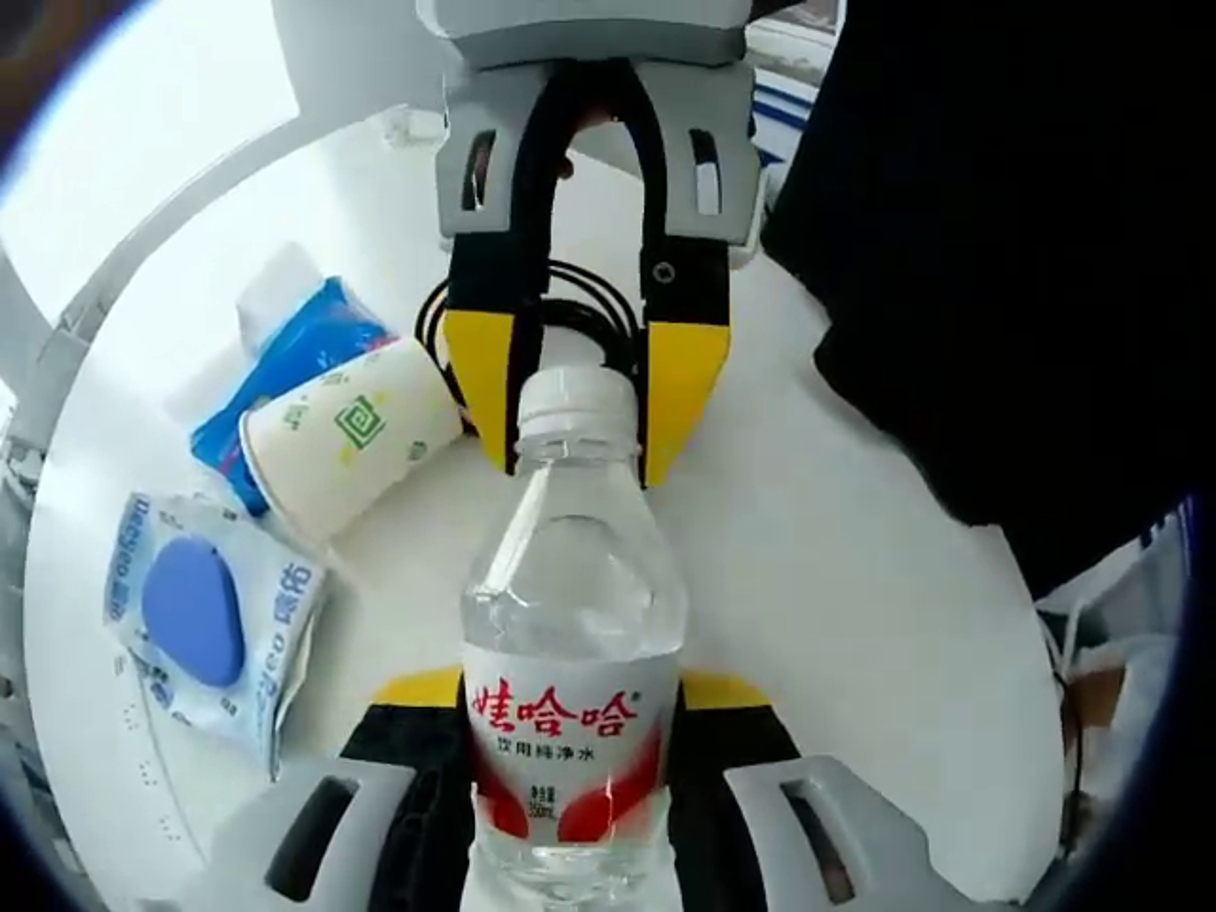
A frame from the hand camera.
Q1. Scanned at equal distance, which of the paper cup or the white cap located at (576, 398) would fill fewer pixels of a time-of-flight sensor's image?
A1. The white cap.

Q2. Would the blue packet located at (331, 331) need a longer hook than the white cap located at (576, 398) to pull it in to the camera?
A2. Yes.

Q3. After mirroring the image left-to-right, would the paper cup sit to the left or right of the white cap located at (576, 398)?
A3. Right.

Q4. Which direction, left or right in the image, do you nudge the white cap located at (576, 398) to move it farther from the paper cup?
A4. Right.

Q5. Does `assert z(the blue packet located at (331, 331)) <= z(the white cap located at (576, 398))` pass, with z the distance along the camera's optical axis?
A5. No.

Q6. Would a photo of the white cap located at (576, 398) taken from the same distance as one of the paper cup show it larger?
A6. No.

